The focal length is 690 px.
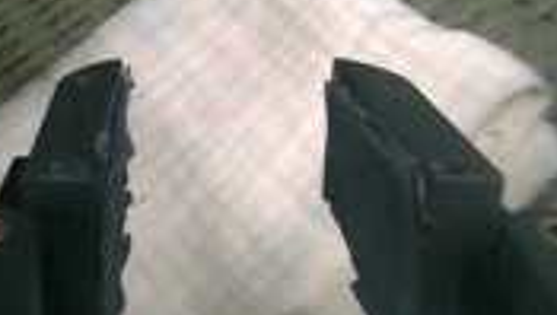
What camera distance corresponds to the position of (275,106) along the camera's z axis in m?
0.23

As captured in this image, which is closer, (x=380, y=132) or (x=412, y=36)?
(x=380, y=132)

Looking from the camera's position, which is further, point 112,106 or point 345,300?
point 345,300

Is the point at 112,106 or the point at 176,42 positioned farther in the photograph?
the point at 176,42

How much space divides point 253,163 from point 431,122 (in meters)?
0.13

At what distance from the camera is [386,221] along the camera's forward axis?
8.7 centimetres

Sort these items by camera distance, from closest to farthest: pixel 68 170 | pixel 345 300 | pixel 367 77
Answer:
pixel 68 170
pixel 367 77
pixel 345 300

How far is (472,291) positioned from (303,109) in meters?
0.15

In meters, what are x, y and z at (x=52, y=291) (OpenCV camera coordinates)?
(-0.025, 0.015, 0.075)

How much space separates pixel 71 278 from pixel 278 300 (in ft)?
0.41

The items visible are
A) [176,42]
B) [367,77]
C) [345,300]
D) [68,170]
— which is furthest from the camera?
[176,42]

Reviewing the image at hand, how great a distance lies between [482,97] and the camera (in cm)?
21.4

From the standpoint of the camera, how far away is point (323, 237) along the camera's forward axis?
204mm

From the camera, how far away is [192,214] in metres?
0.21

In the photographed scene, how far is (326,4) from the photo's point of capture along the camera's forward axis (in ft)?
0.78

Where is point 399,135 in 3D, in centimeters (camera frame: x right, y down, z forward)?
(1.4, -0.3, 8.6)

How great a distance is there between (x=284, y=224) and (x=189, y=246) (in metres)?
0.03

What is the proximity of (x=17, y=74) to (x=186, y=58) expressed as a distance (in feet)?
0.25

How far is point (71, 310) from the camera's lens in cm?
7.6

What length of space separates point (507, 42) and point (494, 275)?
18.6cm

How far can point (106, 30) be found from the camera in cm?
24.7

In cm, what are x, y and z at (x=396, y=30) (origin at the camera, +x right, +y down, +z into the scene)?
(3.7, -4.1, 22.8)

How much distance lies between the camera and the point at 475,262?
0.261 ft
